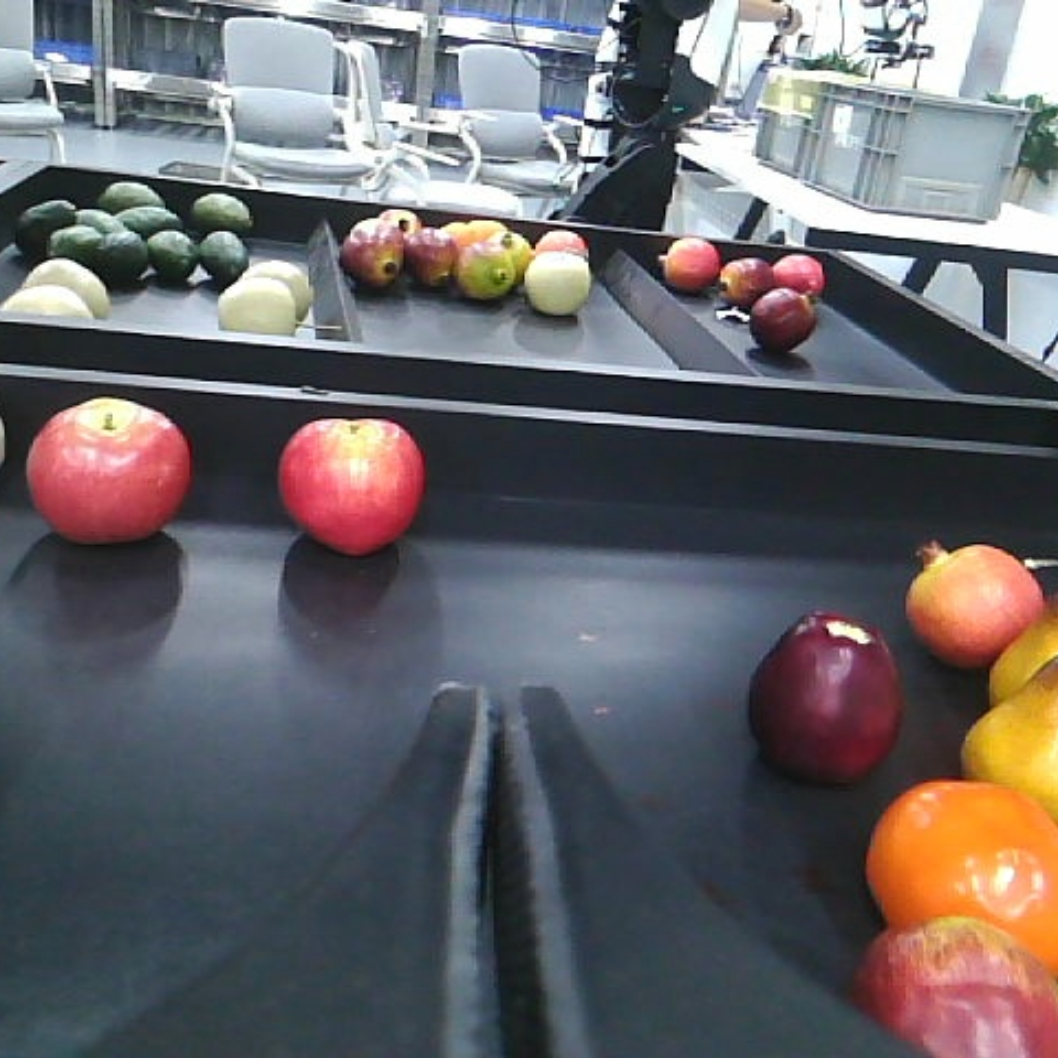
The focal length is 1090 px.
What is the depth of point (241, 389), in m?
0.816
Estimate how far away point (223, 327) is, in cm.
105.5
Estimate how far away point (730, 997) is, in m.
0.064
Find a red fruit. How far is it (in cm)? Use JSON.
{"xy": [973, 596], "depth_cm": 67.5}
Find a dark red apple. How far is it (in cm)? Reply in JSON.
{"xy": [825, 688], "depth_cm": 54.9}
